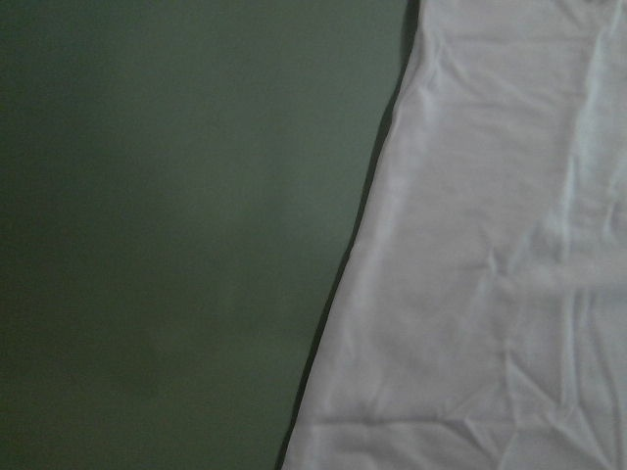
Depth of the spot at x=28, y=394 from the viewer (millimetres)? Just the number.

188

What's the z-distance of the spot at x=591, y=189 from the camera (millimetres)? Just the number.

239

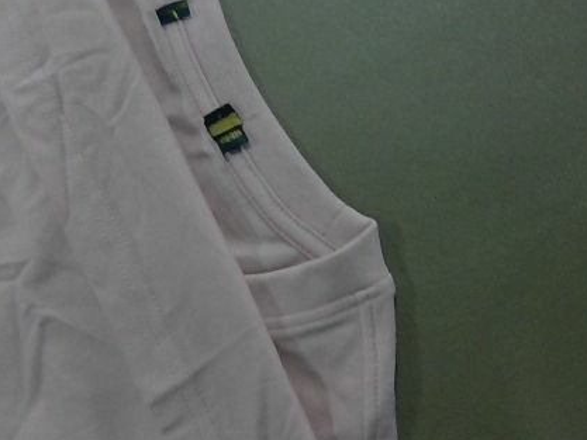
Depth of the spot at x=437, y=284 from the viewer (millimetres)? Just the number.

228

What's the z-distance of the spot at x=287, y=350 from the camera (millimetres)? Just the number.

234

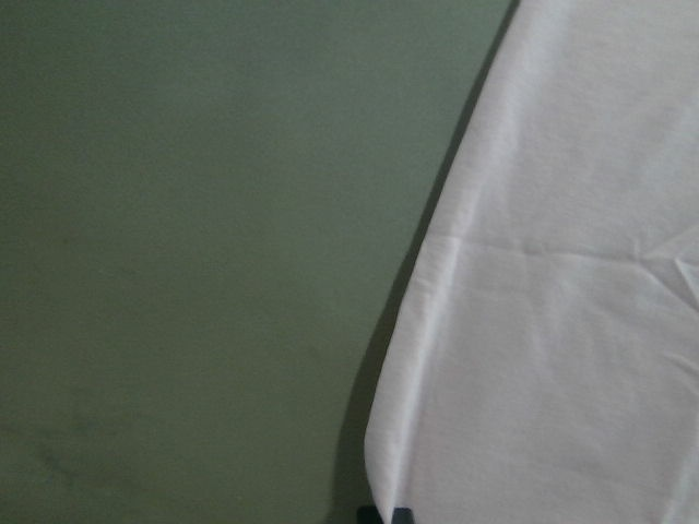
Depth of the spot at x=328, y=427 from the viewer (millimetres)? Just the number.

159

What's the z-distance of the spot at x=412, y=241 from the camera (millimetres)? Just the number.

162

